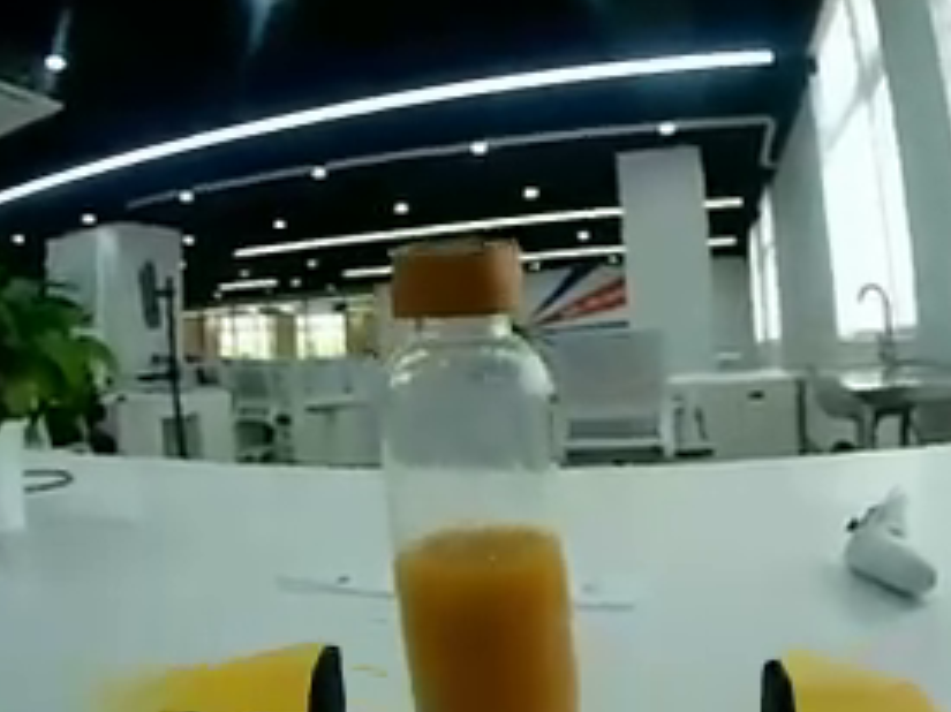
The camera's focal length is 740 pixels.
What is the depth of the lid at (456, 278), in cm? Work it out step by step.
Physical span ~ 4.6 cm
Edge pixels: (392, 278), (520, 278)
Span in pixels = 520 - 392 = 128 px
Distance = focal length * physical span / span in pixels = 740 * 4.6 / 128 = 26.6 cm
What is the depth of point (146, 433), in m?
3.71
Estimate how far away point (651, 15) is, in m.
3.87
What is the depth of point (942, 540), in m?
0.54
